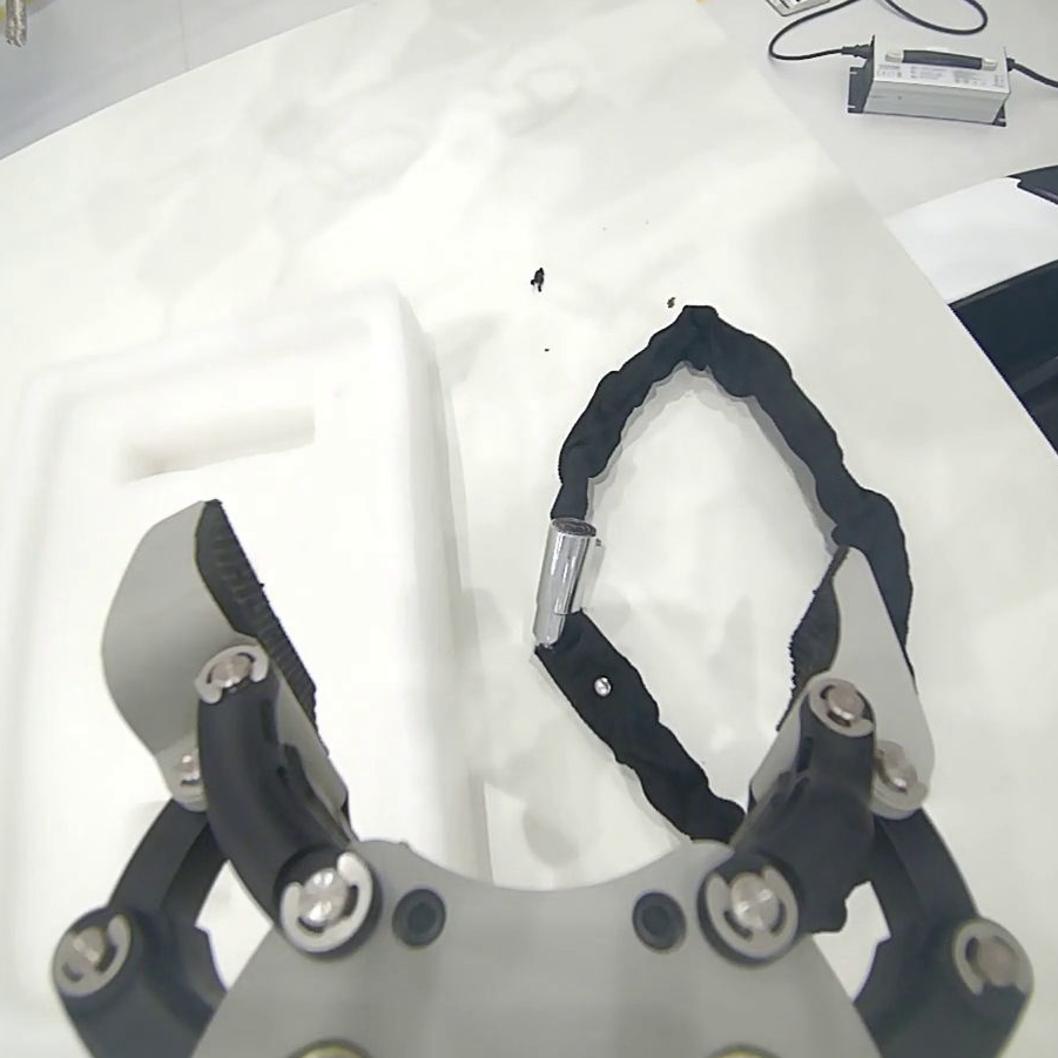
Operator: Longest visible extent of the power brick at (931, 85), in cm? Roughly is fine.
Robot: Best guess, 27 cm.
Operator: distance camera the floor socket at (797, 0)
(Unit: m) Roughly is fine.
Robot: Depth: 1.12 m.
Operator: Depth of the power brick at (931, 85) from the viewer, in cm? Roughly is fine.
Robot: Close to 93 cm.
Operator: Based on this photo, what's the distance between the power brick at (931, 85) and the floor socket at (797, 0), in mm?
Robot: Somewhere around 408 mm.
